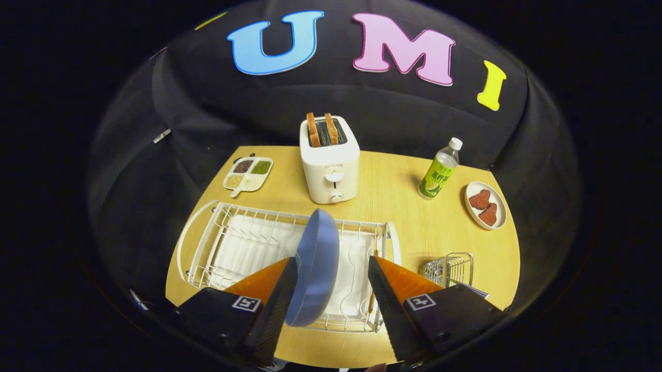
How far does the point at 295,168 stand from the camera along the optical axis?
1.624 feet

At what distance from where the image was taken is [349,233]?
347mm

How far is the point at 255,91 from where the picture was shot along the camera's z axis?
425 millimetres

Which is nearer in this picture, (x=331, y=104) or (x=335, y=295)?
(x=335, y=295)

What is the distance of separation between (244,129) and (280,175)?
333mm

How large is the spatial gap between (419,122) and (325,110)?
0.33m

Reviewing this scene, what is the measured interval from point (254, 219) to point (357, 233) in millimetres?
238

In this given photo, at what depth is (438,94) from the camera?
1.300ft

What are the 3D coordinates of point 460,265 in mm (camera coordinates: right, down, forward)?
(264, 178, 253)

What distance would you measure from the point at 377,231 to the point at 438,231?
0.537 feet

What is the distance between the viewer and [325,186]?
14.10 inches

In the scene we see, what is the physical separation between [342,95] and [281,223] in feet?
1.51

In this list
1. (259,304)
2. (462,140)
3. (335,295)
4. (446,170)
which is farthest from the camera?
(462,140)

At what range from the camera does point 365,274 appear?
0.951 feet

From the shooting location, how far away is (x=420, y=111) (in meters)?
0.47

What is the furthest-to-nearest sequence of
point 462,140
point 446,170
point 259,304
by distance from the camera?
point 462,140, point 446,170, point 259,304

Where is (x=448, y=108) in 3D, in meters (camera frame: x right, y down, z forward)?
(0.406, -0.349, 0.431)

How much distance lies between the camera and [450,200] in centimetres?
41.3

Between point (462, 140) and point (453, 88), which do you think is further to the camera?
point (462, 140)

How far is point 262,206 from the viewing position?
1.310 ft

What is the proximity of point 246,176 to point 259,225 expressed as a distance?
0.623 feet

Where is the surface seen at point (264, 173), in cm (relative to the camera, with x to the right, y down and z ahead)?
(-20.6, -6.5, 46.1)
